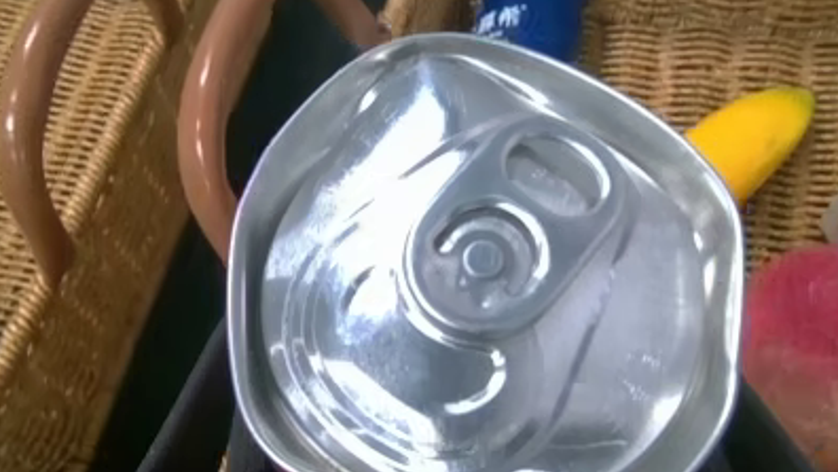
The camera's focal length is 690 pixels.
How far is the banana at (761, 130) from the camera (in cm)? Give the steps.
Real size: about 2.9 cm
Opposite edges: (736, 100), (784, 159)
Apparent size = sqrt((784 - 736)^2 + (159 - 100)^2) = 76 px
Depth = focal length * real size / apparent size = 690 * 2.9 / 76 = 26.3 cm
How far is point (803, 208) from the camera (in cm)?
27.8
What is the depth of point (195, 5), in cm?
28.9
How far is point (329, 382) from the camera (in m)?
0.089
